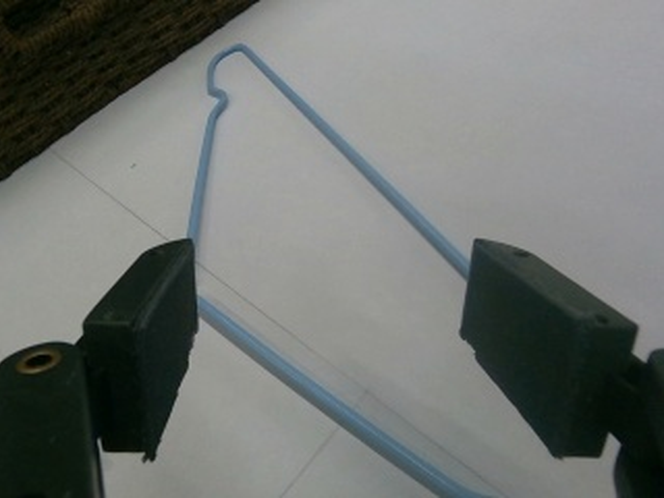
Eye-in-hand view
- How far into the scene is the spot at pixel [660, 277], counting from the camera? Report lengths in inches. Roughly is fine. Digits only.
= 6
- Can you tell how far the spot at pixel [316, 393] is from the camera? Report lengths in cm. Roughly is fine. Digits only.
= 16
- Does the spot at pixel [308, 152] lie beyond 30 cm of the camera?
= No
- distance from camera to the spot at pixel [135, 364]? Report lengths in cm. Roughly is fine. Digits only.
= 7
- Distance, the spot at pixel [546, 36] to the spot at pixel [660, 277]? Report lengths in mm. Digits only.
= 161
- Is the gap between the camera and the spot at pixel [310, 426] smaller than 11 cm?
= No
